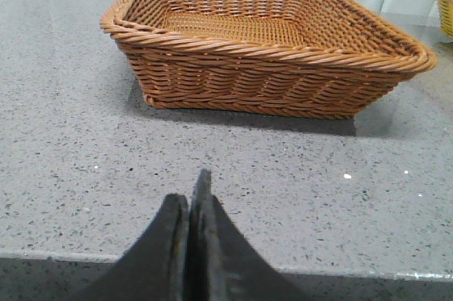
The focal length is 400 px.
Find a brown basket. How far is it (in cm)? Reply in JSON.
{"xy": [251, 43], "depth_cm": 26.5}
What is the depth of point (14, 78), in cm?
34.0
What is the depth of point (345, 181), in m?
0.253
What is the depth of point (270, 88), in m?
0.291
